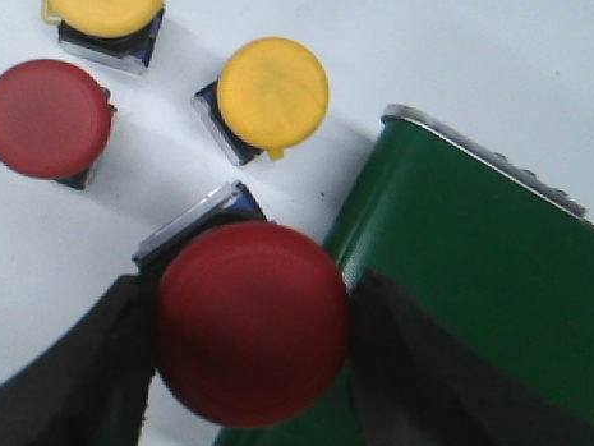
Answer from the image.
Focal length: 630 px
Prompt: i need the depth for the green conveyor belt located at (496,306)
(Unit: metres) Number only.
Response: 0.238

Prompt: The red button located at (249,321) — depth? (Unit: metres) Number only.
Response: 0.109

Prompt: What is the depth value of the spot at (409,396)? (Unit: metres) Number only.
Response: 0.088

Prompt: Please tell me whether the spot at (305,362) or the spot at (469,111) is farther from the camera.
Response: spot at (469,111)

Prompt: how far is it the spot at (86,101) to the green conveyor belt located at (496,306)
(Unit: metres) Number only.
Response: 0.161

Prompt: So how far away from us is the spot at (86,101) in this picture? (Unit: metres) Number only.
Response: 0.193

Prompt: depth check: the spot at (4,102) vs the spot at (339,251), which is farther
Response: spot at (339,251)

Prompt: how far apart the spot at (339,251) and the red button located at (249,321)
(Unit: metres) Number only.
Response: 0.120

